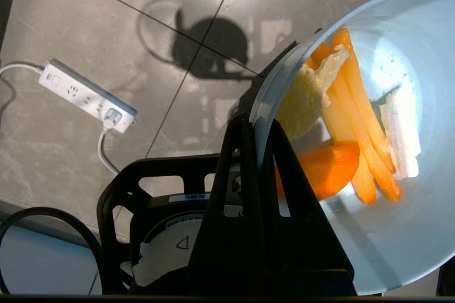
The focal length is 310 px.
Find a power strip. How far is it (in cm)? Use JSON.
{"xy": [66, 83], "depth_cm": 64.9}
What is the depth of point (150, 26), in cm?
63.9
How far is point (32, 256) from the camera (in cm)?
76.0
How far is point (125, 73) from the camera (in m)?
0.679
